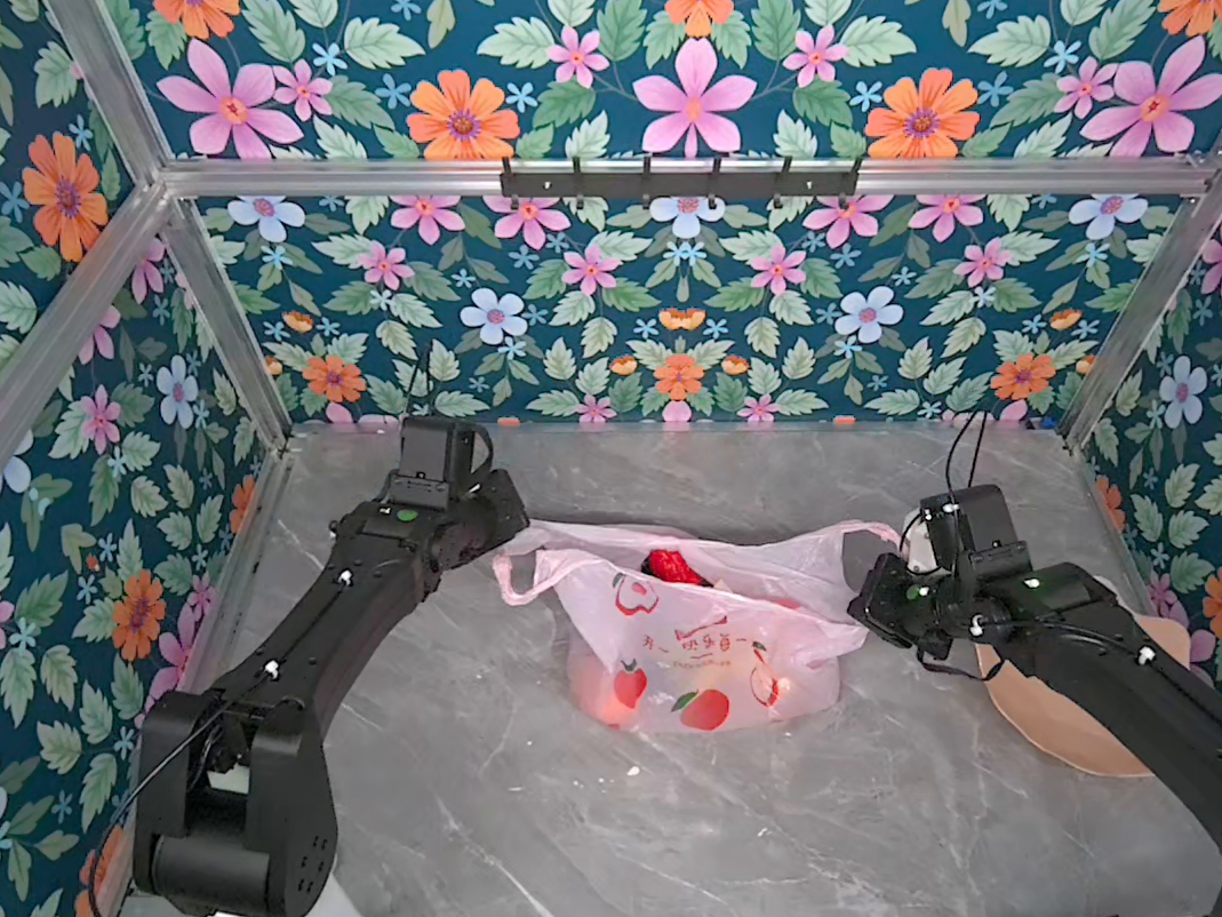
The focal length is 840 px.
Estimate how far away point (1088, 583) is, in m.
0.61
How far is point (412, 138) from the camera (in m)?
0.93
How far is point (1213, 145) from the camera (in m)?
0.94
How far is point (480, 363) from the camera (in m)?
1.18
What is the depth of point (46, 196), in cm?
79.2
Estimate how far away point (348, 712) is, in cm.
95.8
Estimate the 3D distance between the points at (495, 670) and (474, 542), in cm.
23.9
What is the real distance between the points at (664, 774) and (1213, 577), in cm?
69.0
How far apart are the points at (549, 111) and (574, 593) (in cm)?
52.0
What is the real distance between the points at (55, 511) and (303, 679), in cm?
49.9
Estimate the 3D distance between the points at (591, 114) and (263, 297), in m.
0.50
